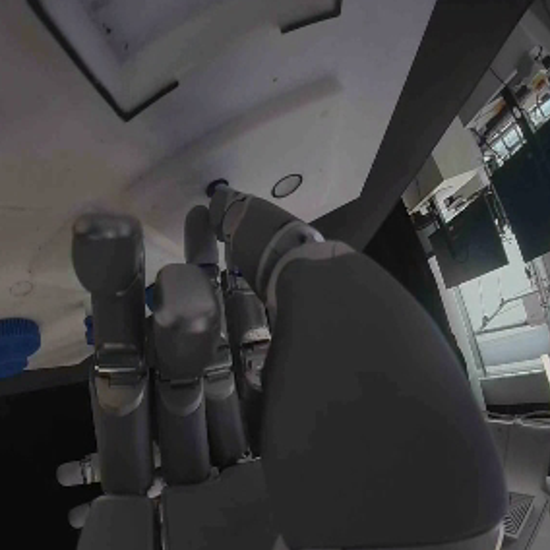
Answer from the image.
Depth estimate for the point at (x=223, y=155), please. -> From the viewpoint of this photo, the point at (x=223, y=155) is 0.118m away.
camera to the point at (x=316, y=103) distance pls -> Measured from the camera, the point at (x=316, y=103) is 0.114m away.
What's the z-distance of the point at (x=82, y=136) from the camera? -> The point at (x=82, y=136) appears at a camera distance of 0.075m.
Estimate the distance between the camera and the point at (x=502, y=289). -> The picture puts the point at (x=502, y=289) at a depth of 2.796m.
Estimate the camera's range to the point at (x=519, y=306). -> The depth of the point at (x=519, y=306) is 2.545m.
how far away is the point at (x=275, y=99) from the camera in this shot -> The estimated depth of the point at (x=275, y=99) from the camera is 0.106m.
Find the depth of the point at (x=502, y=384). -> The picture puts the point at (x=502, y=384) at a depth of 2.954m.
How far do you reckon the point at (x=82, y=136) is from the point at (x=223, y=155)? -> The point at (x=223, y=155) lies at a distance from the point at (x=82, y=136) of about 0.062m.
